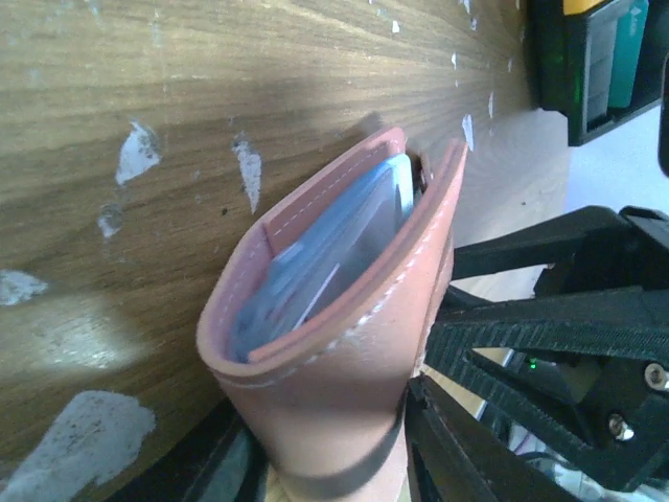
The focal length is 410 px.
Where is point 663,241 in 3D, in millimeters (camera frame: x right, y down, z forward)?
(108, -5, 133)

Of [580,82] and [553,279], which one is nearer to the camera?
[553,279]

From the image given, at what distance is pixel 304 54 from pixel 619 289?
106 millimetres

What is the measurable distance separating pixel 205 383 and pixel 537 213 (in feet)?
1.215

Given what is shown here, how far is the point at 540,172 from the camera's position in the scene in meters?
0.356

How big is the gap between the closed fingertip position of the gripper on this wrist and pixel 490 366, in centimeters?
5.9

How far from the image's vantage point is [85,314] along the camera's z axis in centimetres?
6.2

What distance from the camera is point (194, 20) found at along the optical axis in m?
0.068

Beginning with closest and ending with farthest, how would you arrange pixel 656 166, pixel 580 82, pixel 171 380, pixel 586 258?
1. pixel 171 380
2. pixel 586 258
3. pixel 580 82
4. pixel 656 166

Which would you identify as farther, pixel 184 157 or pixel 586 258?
pixel 586 258

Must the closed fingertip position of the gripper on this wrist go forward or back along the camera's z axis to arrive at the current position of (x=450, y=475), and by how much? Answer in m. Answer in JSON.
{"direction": "back", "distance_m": 0.031}

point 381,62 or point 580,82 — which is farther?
point 580,82

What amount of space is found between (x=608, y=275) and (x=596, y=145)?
48.2cm

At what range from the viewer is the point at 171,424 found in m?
0.079

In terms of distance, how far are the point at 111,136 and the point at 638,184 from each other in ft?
2.098

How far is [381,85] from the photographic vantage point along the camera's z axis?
0.392ft

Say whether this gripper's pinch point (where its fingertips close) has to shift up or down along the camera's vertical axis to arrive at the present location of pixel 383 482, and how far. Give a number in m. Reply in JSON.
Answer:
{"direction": "down", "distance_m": 0.024}

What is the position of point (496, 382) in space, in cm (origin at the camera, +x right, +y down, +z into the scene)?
(5.0, 3.9, 12.5)

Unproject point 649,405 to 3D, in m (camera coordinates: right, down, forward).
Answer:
(0.088, 0.042, 0.113)

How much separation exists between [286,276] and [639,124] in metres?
0.596

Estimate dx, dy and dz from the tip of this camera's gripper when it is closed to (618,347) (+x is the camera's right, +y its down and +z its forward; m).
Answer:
(0.073, -0.010, 0.010)

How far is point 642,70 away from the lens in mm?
282

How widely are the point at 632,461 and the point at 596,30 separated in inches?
8.05

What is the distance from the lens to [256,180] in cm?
8.6

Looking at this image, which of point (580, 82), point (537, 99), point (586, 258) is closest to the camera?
point (586, 258)

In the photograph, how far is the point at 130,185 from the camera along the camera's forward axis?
0.211ft

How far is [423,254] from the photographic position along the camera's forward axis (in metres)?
0.078
